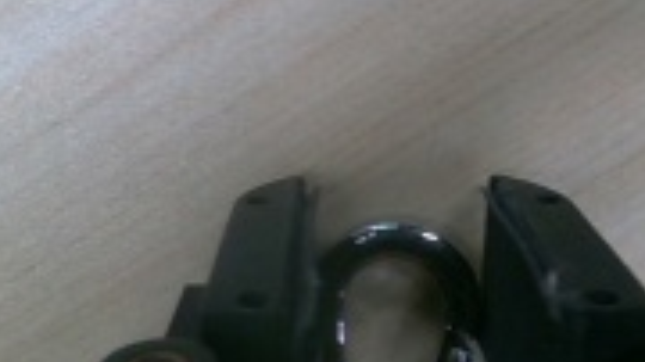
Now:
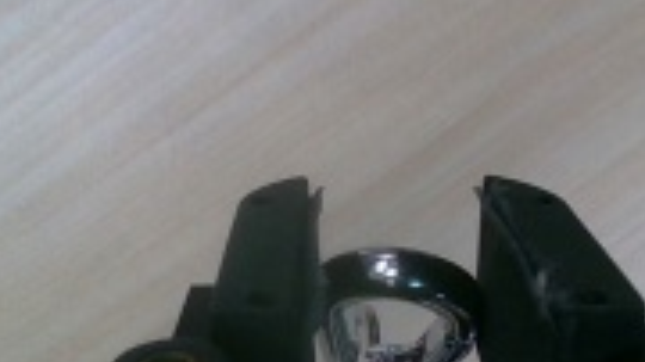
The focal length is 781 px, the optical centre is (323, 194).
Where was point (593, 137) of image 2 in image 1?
out of view
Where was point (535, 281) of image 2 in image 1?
on the gripper
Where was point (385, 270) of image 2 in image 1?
moved
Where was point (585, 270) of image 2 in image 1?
on the gripper
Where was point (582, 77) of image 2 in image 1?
out of view
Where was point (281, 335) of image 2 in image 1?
on the gripper
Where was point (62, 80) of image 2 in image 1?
out of view
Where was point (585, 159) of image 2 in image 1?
out of view
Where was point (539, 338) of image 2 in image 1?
on the gripper
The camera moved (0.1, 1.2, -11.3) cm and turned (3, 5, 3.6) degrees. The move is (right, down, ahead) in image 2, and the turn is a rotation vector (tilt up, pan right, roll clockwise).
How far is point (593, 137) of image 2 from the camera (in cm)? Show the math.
Same point in image 1: out of view, so can't triangulate
Depth by eye ≈ 23.5 cm
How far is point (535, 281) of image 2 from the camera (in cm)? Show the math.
Same point in image 1: it moves with the camera, so can't triangulate
Depth by eye ≈ 8.3 cm
